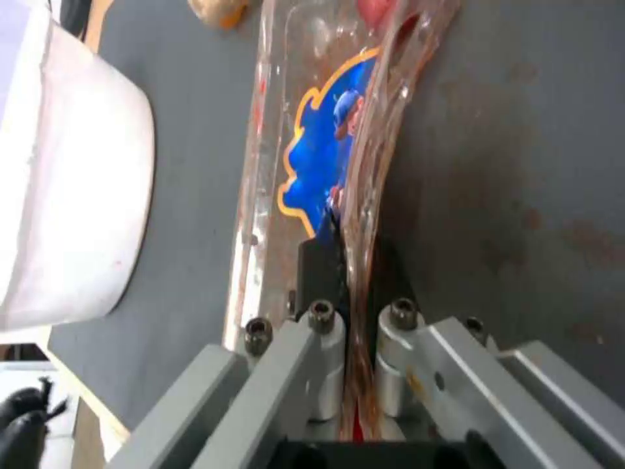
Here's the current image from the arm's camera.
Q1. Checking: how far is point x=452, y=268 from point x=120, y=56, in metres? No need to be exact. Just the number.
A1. 0.40

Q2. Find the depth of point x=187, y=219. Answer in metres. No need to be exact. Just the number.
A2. 0.22

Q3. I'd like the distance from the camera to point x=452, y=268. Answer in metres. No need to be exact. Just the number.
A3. 0.11

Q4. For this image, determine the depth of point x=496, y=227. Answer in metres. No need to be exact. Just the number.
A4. 0.10

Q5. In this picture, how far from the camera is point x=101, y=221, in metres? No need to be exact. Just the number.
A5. 0.24

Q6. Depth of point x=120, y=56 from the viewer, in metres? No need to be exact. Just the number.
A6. 0.36

